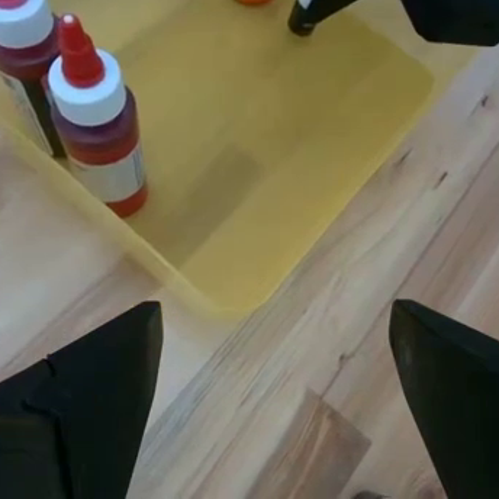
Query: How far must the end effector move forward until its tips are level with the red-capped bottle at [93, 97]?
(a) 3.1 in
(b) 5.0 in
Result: a
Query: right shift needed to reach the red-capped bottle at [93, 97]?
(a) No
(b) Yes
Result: a
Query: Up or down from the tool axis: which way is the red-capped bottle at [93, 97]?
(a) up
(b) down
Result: a
